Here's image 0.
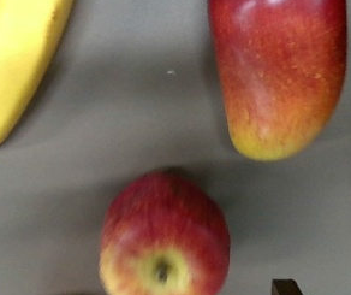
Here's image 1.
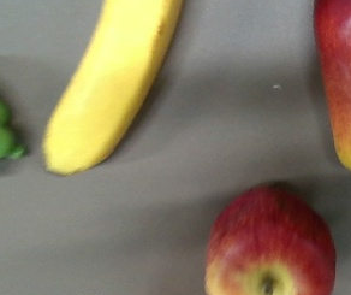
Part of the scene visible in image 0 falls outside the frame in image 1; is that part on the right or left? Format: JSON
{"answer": "right"}
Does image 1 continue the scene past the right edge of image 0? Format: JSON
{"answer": "no"}
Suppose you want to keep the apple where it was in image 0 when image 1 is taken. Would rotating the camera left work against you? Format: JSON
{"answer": "yes"}
